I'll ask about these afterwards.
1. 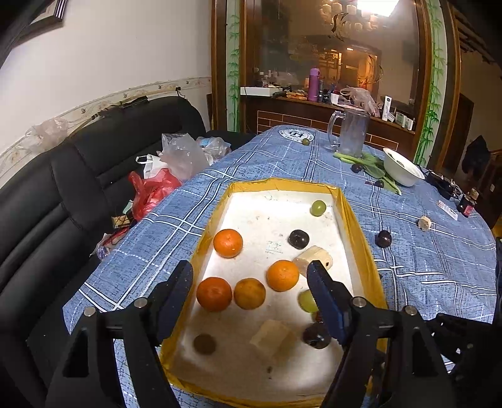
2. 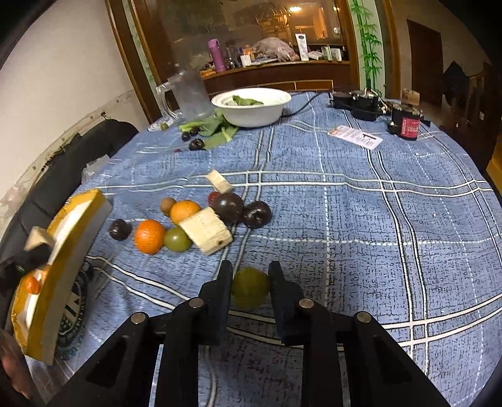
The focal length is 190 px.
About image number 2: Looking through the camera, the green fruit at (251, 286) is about 10.8 centimeters away.
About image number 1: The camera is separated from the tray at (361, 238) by 20.7 centimeters.
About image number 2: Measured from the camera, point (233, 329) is 11.5 centimeters away.
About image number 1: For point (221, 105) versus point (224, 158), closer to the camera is point (224, 158).
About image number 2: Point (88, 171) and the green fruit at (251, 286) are 89.8 centimeters apart.
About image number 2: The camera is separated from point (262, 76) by 80.9 centimeters.
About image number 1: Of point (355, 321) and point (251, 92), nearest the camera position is point (355, 321).
